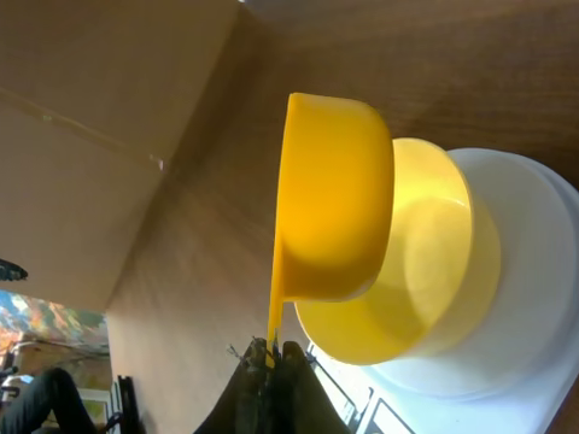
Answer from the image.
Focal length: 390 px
**Question:** Going by depth from the camera, is the spot at (397, 399) the nearer one relative to the scoop at (334, 198)? Return a boolean.
**Answer:** False

**Question:** closer to camera: the spot at (168, 251) or the bowl at (427, 261)?
**Answer:** Of the spot at (168, 251) and the bowl at (427, 261), the one in front from the camera's view is the bowl at (427, 261).

**Question:** depth from camera for the spot at (446, 81)
Give it in centimeters.
**Answer:** The spot at (446, 81) is at a depth of 31.5 cm.

